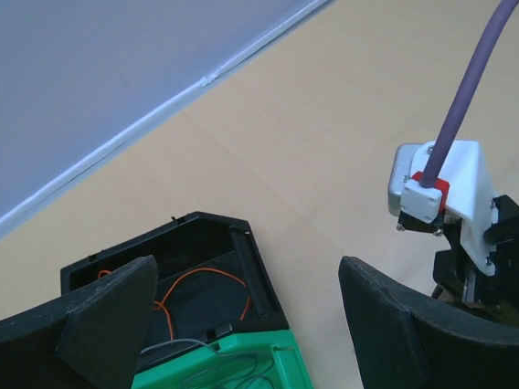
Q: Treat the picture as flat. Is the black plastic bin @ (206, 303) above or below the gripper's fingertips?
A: Below
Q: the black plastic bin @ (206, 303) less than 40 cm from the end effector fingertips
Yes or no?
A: Yes
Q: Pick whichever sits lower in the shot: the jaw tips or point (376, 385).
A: Point (376, 385)
